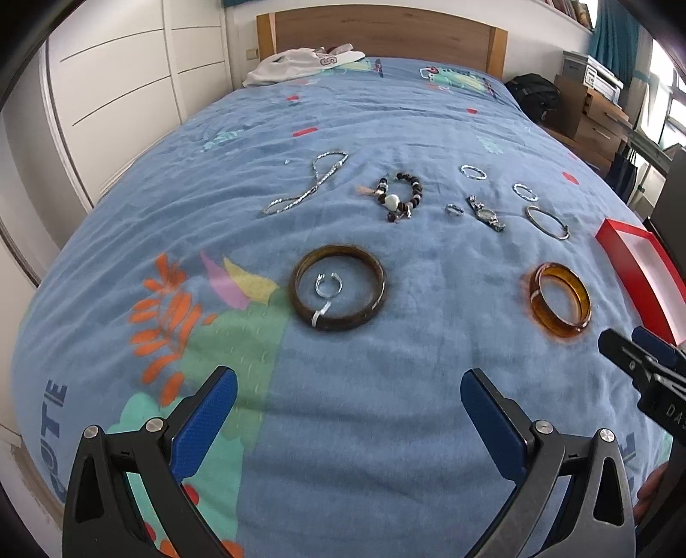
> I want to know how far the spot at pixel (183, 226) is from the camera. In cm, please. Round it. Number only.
25
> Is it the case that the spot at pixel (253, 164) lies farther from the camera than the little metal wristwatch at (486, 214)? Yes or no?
Yes
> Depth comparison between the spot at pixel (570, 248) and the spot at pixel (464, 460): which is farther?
spot at pixel (570, 248)
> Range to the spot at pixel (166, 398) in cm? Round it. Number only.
15
